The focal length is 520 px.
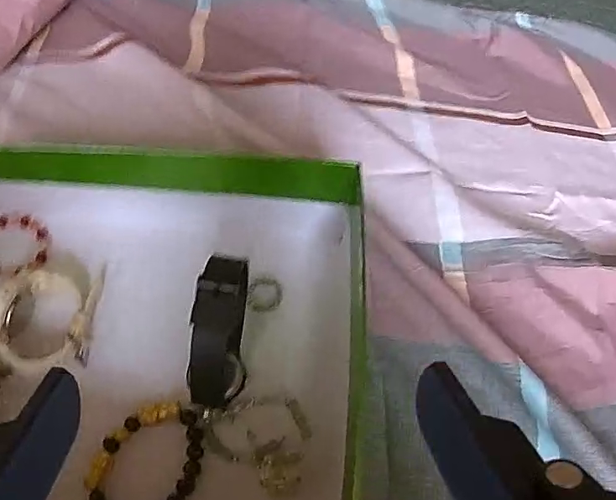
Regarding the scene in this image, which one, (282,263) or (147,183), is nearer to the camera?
(147,183)

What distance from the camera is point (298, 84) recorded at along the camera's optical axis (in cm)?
42.7

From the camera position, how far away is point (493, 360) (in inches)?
10.74

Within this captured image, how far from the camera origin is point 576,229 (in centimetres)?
36.6

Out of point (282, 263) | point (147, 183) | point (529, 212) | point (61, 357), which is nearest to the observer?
point (61, 357)

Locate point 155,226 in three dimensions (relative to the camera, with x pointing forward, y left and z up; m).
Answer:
(0.332, 0.100, 0.016)

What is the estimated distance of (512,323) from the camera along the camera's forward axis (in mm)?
311

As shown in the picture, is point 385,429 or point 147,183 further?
point 147,183

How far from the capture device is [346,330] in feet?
1.00

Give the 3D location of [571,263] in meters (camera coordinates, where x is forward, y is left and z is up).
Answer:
(0.325, -0.183, -0.010)

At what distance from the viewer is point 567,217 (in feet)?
1.22

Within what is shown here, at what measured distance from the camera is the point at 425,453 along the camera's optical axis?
0.27 meters

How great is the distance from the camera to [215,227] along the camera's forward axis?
331 mm

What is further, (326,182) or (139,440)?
(326,182)

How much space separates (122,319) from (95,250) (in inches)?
2.21

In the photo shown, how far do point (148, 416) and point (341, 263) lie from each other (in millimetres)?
151

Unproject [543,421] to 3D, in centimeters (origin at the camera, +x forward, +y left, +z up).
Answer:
(25.3, -13.1, -9.4)

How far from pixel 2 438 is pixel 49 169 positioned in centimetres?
25.7

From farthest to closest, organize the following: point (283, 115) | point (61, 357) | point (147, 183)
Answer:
point (283, 115) → point (147, 183) → point (61, 357)

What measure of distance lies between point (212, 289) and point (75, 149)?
0.13 metres

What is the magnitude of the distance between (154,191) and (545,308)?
263 mm

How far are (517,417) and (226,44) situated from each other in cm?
40.3

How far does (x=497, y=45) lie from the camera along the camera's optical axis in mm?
499
